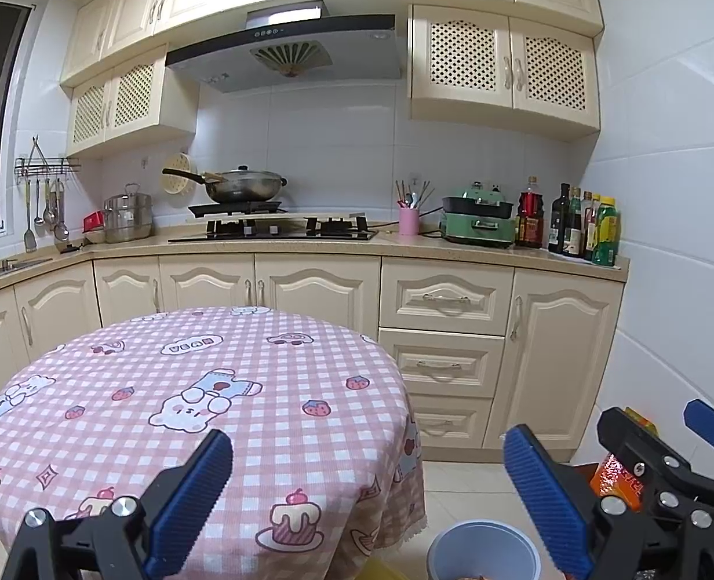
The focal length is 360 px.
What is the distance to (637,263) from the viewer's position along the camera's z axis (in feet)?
2.845

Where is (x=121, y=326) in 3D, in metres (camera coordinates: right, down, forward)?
(-0.432, 0.054, 0.551)

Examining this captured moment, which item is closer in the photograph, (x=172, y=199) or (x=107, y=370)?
(x=107, y=370)

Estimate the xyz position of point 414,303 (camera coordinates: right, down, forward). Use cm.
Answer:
(17.3, 4.1, 106.8)

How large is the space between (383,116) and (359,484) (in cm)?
155.0

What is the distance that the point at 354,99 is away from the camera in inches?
58.08

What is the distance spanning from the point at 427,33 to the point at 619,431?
1433 millimetres

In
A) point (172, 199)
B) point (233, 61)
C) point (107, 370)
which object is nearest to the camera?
point (107, 370)

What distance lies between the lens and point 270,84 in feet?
4.907

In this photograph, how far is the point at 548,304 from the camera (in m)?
1.000

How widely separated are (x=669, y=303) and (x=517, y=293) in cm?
47.6

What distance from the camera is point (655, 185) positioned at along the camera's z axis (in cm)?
74.7

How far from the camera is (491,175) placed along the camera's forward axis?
1.453 meters

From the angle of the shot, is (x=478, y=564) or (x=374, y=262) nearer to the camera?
(x=478, y=564)

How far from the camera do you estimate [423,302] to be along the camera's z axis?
1.063 metres

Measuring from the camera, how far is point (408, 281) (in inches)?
41.56

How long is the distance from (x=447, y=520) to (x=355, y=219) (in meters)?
1.124

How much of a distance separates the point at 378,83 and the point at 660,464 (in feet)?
5.568

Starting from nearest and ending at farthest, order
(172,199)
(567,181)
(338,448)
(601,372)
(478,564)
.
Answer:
(338,448) < (478,564) < (601,372) < (567,181) < (172,199)

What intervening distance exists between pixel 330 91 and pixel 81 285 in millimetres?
1377

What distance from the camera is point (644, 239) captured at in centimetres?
82.5

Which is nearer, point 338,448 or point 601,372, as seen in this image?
point 338,448

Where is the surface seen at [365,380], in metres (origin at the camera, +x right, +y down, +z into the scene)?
(0.010, 0.101, 0.390)
